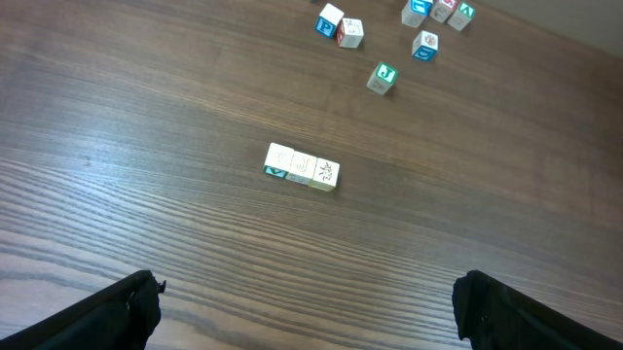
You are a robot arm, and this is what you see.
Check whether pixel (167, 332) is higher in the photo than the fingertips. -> no
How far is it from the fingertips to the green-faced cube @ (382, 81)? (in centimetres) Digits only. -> 41.4
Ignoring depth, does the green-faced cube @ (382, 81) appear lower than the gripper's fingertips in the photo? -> no
